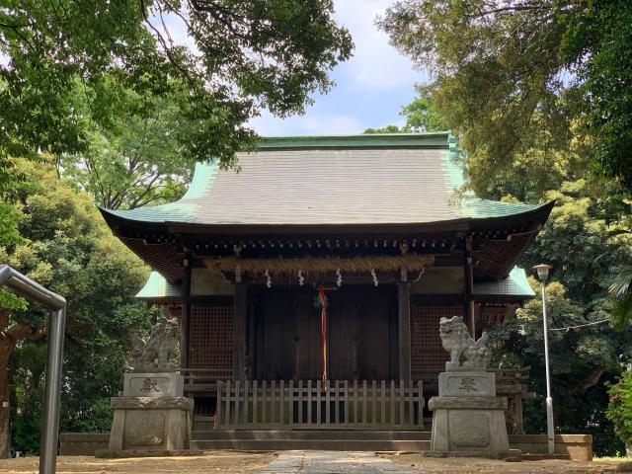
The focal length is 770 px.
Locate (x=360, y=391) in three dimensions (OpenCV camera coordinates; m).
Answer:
(0.90, 3.11, 15.41)

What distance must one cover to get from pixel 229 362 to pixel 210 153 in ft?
20.8

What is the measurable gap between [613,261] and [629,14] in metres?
20.5

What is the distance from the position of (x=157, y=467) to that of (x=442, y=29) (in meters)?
9.53

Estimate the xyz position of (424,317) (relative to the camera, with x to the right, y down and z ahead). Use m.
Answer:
(2.39, 1.78, 16.94)

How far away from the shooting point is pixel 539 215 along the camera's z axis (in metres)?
15.5

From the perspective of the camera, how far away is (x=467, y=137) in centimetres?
1582

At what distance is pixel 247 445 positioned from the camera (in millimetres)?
13297

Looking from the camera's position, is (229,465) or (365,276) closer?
(229,465)

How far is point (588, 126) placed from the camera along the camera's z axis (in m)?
9.39

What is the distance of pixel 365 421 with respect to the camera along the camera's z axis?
14320 millimetres

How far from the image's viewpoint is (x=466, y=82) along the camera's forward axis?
14.8 meters

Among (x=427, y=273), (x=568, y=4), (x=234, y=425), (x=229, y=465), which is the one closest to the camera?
(x=229, y=465)

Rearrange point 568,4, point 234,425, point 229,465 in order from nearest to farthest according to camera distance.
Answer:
point 229,465
point 568,4
point 234,425

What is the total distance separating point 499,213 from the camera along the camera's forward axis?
16.1 metres

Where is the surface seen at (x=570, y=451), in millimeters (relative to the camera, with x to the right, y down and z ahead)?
(4525, 3822, 13633)

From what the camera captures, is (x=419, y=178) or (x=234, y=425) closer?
(x=234, y=425)

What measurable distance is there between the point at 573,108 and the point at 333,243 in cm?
535

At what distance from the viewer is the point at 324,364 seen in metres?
15.7

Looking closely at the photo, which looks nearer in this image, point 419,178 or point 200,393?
point 200,393

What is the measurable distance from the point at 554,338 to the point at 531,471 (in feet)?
64.6

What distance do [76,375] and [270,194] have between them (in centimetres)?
1211

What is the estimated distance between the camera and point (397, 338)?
56.1 ft
